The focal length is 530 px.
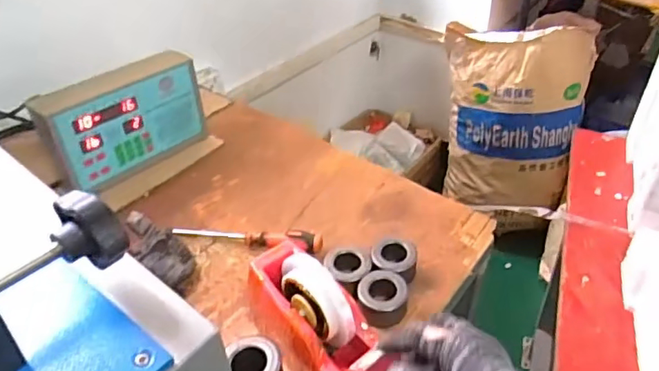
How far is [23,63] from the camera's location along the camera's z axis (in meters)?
0.985

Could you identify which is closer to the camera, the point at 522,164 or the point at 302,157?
the point at 302,157

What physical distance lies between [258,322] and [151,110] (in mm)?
397

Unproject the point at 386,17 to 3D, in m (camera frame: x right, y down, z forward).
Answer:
(0.186, -0.547, 1.681)

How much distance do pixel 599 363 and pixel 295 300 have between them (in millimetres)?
336

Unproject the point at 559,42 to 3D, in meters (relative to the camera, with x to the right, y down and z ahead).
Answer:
(0.584, -0.364, 1.262)

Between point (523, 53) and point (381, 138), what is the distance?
1.808ft

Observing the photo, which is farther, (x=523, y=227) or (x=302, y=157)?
(x=523, y=227)

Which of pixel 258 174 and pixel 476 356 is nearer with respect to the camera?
pixel 476 356

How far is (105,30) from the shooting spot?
1067 millimetres

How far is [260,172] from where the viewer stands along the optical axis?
0.881 m

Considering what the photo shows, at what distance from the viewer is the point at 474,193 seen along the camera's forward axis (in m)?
1.548

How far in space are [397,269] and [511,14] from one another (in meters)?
1.146

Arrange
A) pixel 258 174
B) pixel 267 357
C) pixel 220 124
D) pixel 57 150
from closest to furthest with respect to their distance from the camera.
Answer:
pixel 267 357, pixel 57 150, pixel 258 174, pixel 220 124

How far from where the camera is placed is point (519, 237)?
4.948 feet

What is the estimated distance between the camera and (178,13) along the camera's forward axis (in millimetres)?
1163

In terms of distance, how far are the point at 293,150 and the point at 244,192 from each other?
0.390 feet

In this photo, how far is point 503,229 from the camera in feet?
5.004

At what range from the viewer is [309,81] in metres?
1.639

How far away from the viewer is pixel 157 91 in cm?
84.8

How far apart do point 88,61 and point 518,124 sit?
1.008 m

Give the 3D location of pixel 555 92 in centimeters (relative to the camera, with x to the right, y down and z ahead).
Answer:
(60.0, -24.5, 132.7)

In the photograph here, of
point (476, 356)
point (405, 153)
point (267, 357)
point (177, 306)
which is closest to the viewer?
point (476, 356)
